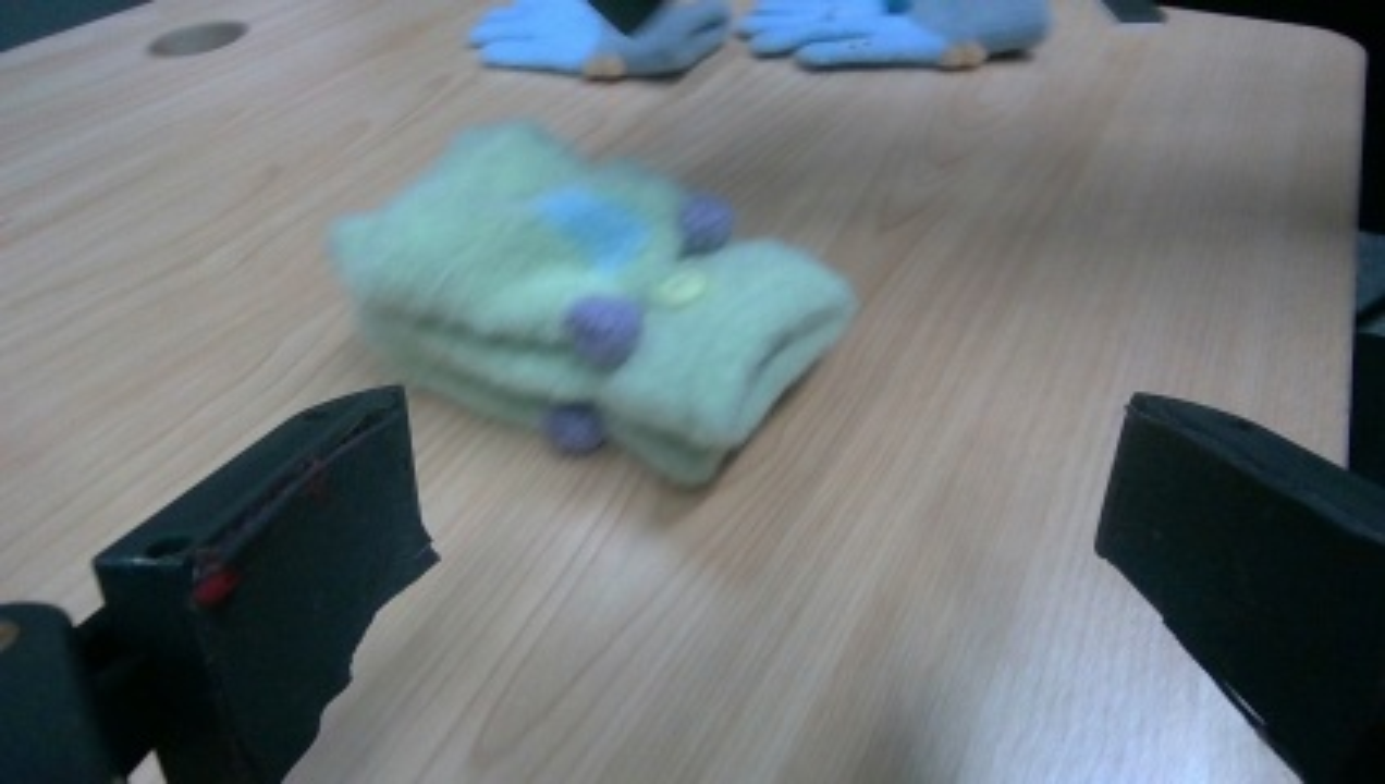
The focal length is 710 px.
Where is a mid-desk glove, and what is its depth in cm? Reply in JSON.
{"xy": [674, 37], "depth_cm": 30.7}
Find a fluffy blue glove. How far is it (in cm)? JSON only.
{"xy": [955, 44], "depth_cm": 30.4}
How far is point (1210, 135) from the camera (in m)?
0.262
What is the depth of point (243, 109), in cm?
31.9
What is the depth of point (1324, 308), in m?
0.196
